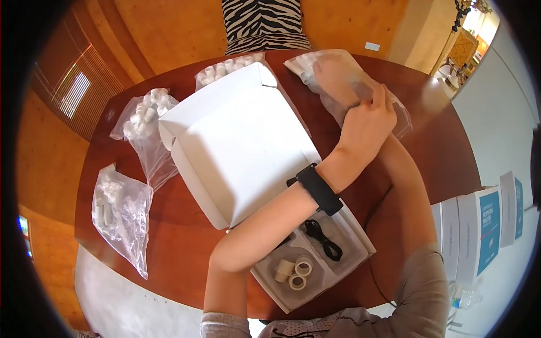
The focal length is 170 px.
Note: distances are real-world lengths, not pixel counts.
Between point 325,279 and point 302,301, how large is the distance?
5.3cm

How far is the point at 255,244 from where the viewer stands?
0.193 meters

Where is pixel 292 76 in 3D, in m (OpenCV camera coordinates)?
(0.034, -0.260, 0.442)

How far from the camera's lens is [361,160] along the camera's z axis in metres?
0.192

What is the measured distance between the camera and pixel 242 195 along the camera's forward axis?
26.4 centimetres

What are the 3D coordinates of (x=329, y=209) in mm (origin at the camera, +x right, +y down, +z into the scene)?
(55, 47, 187)

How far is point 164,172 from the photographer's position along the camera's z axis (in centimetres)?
34.6

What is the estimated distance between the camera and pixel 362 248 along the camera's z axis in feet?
0.775

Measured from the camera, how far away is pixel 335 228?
0.967 feet

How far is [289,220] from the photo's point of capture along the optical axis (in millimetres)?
196

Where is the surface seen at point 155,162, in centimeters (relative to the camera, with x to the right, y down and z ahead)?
(-26.9, -1.4, 30.2)

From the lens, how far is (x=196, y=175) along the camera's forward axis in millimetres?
243

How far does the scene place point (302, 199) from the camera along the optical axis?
19.4cm
